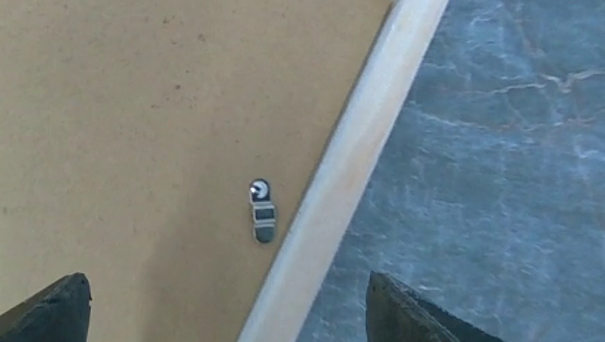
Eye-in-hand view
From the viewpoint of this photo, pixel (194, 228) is 21.0 cm away.
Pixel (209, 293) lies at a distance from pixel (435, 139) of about 10.8 cm.
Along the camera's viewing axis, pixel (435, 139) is 24.5 cm out.
